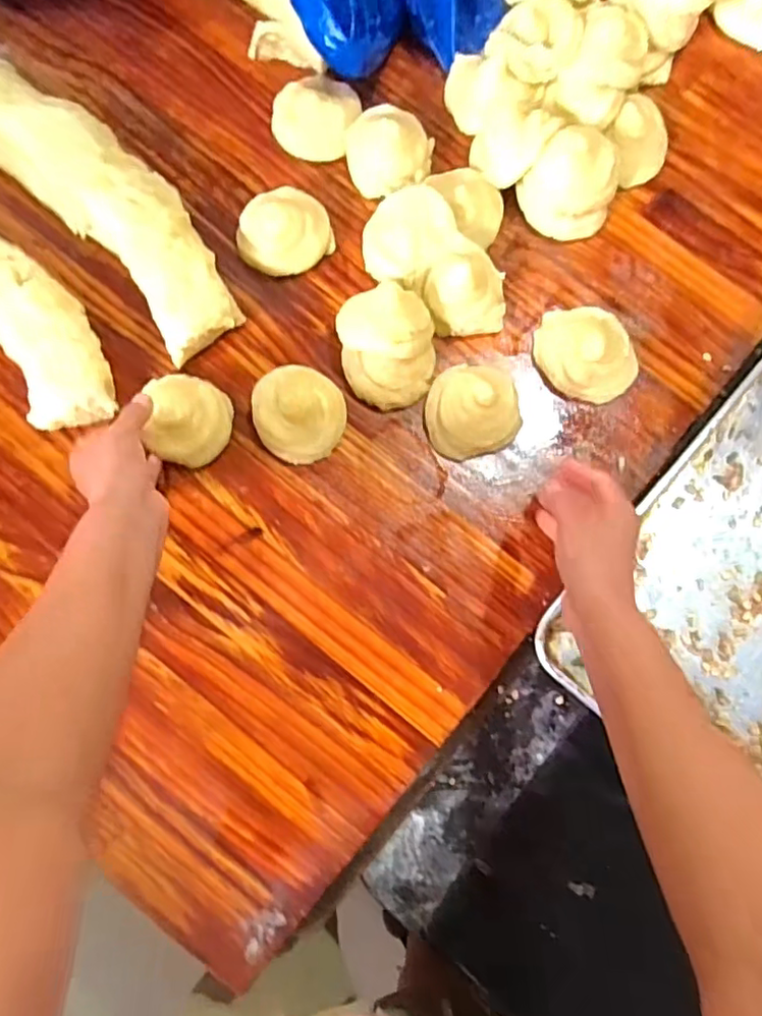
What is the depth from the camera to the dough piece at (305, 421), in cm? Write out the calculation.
Opposite edges: (298, 364), (298, 465)
True size across the line of sight ~ 8.8 cm
Size in pixels = 465 - 364 = 101 px
Focal length ~ 620 px
Depth = focal length * true size / size in pixels = 620 * 8.8 / 101 = 54.0 cm
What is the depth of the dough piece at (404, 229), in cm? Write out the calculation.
Opposite edges: (441, 195), (367, 273)
True size across the line of sight ~ 9.7 cm
Size in pixels = sqrt((441 - 367)**2 + (273 - 195)**2) = 108 px
Depth = focal length * true size / size in pixels = 620 * 9.7 / 108 = 55.7 cm
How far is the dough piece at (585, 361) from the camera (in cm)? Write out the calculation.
Opposite edges: (531, 355), (636, 355)
True size across the line of sight ~ 9.3 cm
Size in pixels = 636 - 531 = 105 px
Depth = focal length * true size / size in pixels = 620 * 9.3 / 105 = 54.9 cm
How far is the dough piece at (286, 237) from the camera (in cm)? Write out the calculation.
Opposite edges: (235, 231), (333, 231)
True size across the line of sight ~ 8.9 cm
Size in pixels = 333 - 235 = 98 px
Depth = focal length * true size / size in pixels = 620 * 8.9 / 98 = 56.3 cm
